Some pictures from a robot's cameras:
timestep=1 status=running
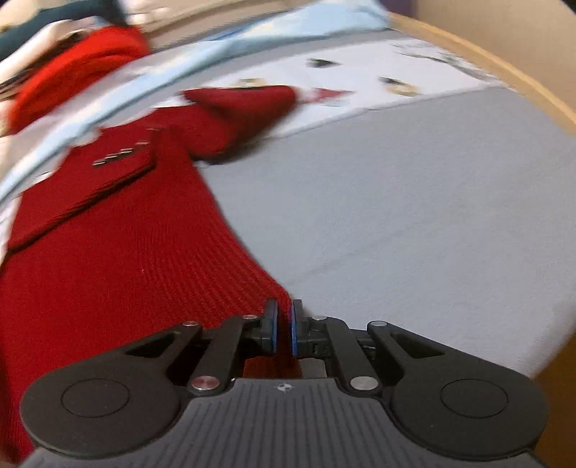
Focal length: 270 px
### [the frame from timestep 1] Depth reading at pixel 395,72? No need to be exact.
412 millimeters

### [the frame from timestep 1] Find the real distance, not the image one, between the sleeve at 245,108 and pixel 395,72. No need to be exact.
329 millimeters

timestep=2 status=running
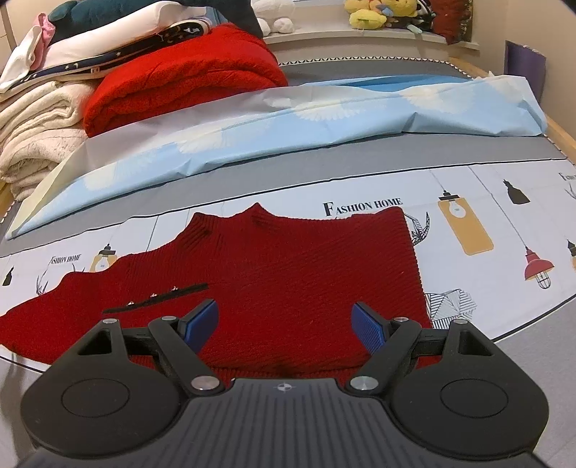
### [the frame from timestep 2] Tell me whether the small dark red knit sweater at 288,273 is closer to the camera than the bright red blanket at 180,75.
Yes

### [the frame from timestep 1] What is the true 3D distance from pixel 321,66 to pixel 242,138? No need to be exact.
299 millimeters

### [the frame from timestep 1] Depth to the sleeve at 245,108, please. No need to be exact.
298 millimeters

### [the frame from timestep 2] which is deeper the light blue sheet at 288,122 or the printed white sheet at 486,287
The light blue sheet

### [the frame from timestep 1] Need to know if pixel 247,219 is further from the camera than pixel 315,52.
No

